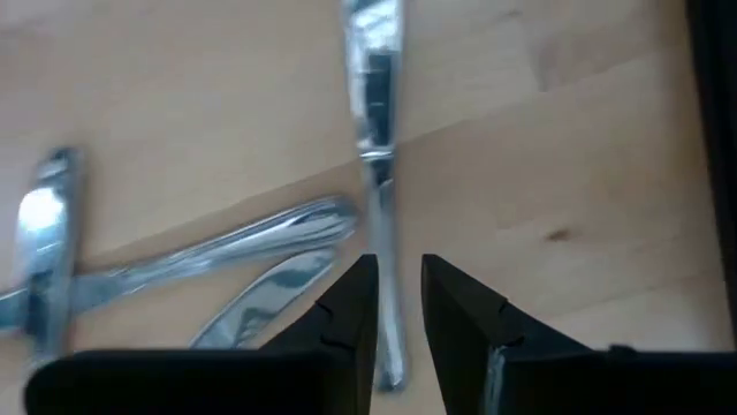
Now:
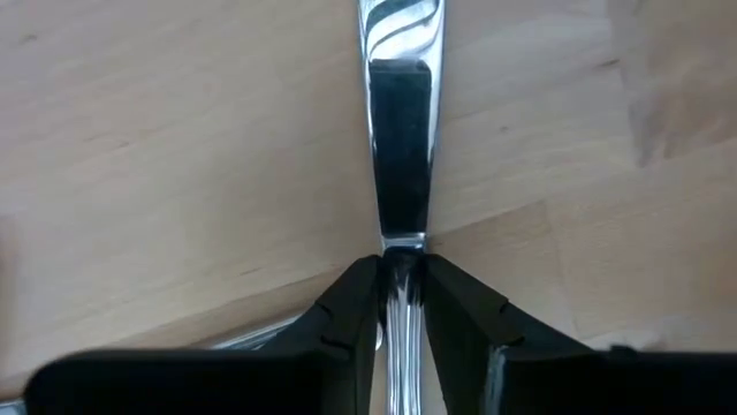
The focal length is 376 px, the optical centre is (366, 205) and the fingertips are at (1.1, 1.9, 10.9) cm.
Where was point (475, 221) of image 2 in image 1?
[425, 133]
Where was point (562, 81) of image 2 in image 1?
[480, 29]
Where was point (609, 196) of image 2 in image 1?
[520, 113]
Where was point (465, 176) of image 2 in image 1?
[418, 100]
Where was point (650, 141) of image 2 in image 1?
[546, 72]
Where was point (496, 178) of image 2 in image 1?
[439, 101]
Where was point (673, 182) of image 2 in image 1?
[566, 102]
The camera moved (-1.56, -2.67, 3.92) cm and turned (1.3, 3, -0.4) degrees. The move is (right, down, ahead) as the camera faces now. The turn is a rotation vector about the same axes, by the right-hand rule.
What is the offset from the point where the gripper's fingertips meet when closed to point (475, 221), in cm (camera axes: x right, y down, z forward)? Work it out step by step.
Same point in image 1: (425, 133)
Lens distortion: small
Corrected for the turn = (425, 133) rotated by (-1.3, -3, 0.4) degrees = (405, 143)
Disparity in y = 143 - 221 = -78 px
Pixels from centre = 143 - 205 = -62 px
Depth = (focal length * move down - pixels from centre * move ahead) / disparity = (376 * (-2.67) - (-62) * 3.92) / (-78) = (-1003.92 - (-243.04)) / (-78) = -760.88 / (-78) = 9.8 cm
Right of the camera = (x - centre x) * depth / focal length = (475 - 366) * 9.8 / 376 = 2.8 cm
Down from the camera = (y - centre y) * depth / focal length = (221 - 205) * 9.8 / 376 = 0.4 cm
From the fingertips = (right, down, depth) - fingertips = (2.8, 0.4, 9.8) - (1.1, 1.9, 10.9) = (1.7, -1.5, -1.1) cm
Is that point where the fingertips would close? maybe
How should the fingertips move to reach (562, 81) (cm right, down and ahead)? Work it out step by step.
Same point in image 1: (480, 29)
Lens distortion: small
Corrected for the turn = (480, 29) rotated by (-1.3, -3, 0.4) degrees = (459, 42)
Disparity in x = 459 - 562 = -103 px
Pixels from centre = 459 - 366 = 93 px
Depth = (focal length * move right - pixels from centre * move ahead) / disparity = (376 * (-1.56) - 93 * 3.92) / (-103) = (-586.56 - 364.56) / (-103) = -951.12 / (-103) = 9.2 cm
Right of the camera = (x - centre x) * depth / focal length = (562 - 366) * 9.2 / 376 = 4.8 cm
Down from the camera = (y - centre y) * depth / focal length = (81 - 205) * 9.2 / 376 = -3.0 cm
From the fingertips = (right, down, depth) - fingertips = (4.8, -3.0, 9.2) - (1.1, 1.9, 10.9) = (3.7, -4.9, -1.7) cm
Is that point where the fingertips would close? no
